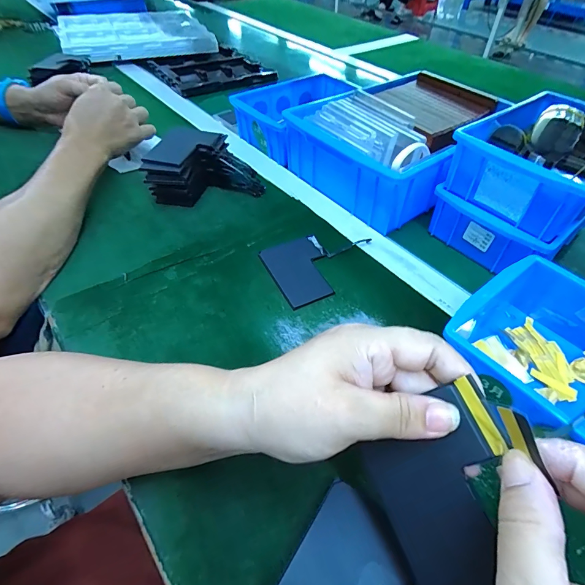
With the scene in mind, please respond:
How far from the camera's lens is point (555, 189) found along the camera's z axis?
0.951 ft

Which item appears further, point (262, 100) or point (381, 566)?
point (262, 100)

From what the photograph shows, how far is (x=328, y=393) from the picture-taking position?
155mm

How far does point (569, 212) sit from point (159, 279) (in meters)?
0.39

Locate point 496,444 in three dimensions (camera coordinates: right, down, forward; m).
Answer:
(0.092, 0.068, 0.153)

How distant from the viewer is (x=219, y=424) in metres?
0.17

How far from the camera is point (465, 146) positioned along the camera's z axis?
13.23 inches

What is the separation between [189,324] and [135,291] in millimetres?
70

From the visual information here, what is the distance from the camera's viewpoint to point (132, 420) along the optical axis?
0.19 metres

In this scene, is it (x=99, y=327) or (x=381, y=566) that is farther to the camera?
(x=99, y=327)

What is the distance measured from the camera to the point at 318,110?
475 mm

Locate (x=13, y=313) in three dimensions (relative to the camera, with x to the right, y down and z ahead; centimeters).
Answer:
(-24.4, 1.8, 32.6)

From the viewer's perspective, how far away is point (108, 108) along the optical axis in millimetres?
446

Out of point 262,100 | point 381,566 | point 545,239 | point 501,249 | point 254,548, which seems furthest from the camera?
point 262,100

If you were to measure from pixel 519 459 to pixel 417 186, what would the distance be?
325 mm

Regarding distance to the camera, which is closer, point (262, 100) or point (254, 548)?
point (254, 548)

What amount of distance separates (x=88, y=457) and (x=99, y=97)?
0.43m

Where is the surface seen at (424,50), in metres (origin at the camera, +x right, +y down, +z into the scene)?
(0.385, -0.701, 0.997)

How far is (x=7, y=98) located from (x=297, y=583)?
0.70 metres

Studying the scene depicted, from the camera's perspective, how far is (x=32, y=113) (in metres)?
0.56

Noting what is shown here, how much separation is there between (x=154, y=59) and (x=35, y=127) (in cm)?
37.4

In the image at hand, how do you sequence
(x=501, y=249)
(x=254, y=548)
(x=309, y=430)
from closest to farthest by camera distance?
(x=309, y=430), (x=254, y=548), (x=501, y=249)

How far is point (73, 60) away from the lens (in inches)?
27.29
